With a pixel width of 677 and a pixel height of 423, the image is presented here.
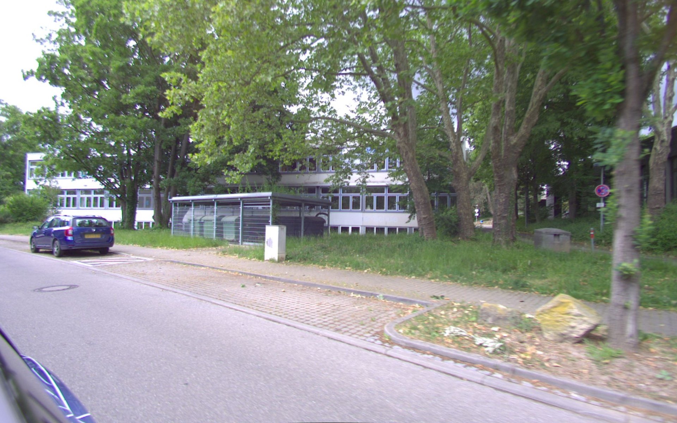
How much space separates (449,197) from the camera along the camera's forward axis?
2870cm

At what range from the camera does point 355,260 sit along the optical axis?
10.3 meters

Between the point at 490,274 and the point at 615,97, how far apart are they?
5.56 meters

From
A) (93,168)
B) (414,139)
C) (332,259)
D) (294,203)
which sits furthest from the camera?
(93,168)

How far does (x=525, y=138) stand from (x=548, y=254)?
380 centimetres

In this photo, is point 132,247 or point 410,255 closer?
point 410,255

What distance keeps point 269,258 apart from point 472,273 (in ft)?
19.2

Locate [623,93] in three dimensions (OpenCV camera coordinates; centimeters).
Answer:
(280, -110, 339)

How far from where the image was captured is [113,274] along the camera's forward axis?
30.3 ft

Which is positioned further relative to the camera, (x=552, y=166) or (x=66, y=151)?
(x=552, y=166)

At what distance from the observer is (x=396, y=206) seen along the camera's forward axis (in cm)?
3366

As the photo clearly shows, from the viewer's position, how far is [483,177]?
23517mm

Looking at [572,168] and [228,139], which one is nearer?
[228,139]

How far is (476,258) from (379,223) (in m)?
24.6

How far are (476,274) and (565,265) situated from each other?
7.66 feet

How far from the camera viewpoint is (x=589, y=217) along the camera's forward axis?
25.9 m

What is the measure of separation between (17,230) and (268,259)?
35.0 metres

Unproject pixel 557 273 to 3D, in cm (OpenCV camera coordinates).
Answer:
(478, 130, 747)

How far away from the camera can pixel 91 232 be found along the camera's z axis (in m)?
12.8

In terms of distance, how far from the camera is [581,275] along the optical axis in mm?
7647

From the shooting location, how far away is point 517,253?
9611 millimetres

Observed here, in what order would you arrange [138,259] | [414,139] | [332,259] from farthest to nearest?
[414,139]
[138,259]
[332,259]

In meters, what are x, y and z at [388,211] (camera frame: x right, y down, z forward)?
(5.32, 0.10, 34.07)
